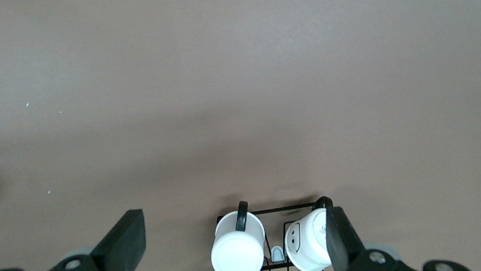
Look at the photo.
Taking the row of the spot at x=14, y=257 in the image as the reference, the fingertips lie above it.
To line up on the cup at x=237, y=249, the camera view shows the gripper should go down.
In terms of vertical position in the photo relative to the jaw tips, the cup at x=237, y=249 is further down.
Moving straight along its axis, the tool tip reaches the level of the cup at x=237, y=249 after 30.9 cm.
